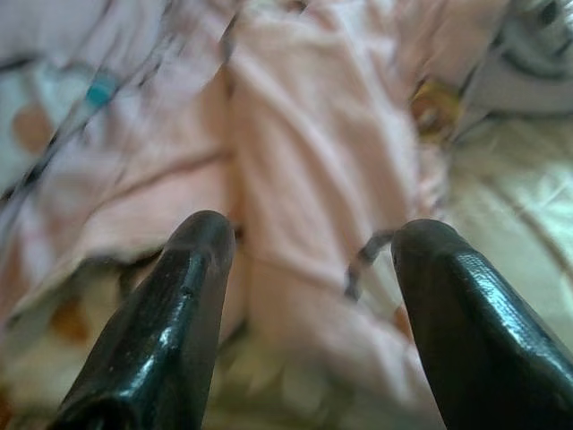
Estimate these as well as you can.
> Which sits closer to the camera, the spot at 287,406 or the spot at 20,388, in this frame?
The spot at 20,388
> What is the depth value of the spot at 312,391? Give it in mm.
230 mm
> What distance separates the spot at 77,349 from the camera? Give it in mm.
199 mm
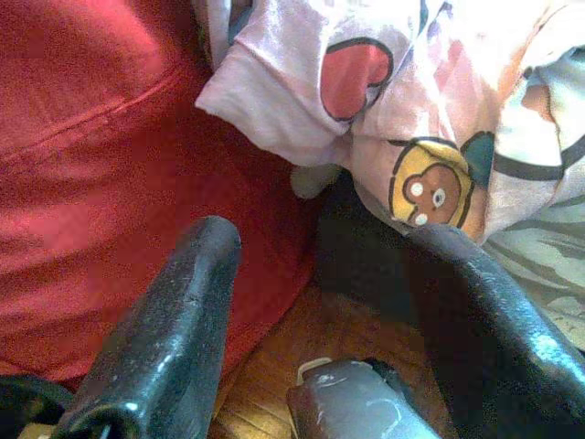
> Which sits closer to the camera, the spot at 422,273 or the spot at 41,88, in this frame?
The spot at 422,273
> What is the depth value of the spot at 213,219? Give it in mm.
96 mm
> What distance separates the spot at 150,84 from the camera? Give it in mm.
227 mm
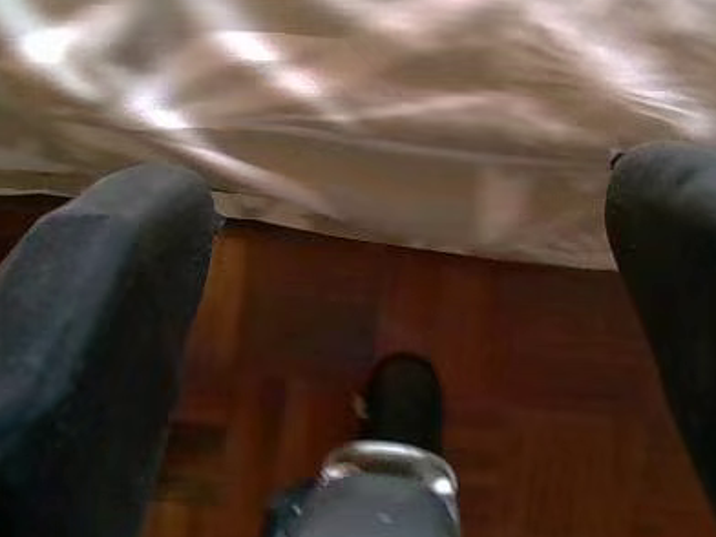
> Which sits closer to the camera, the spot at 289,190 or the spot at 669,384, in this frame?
The spot at 669,384
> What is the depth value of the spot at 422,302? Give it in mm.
700 mm
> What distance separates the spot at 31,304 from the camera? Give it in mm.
63 mm
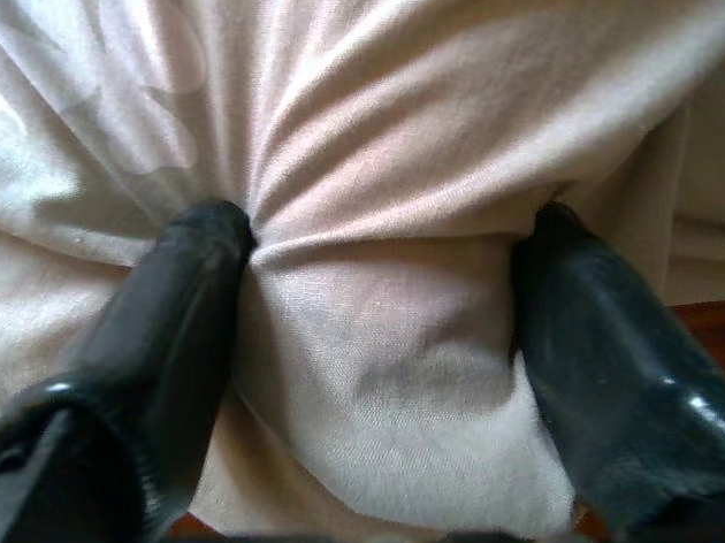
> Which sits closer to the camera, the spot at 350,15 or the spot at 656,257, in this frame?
The spot at 350,15
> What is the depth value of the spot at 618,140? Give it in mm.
62 mm
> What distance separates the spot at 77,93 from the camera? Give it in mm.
77 mm
